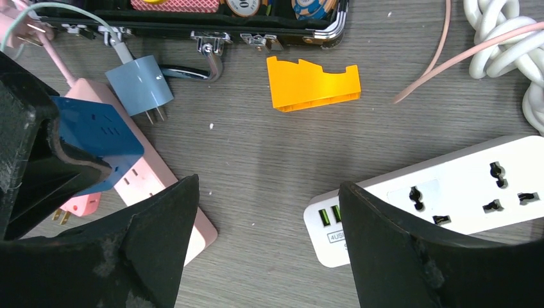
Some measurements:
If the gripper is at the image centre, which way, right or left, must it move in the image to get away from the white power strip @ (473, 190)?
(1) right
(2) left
2
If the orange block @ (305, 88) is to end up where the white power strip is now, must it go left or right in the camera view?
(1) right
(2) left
1
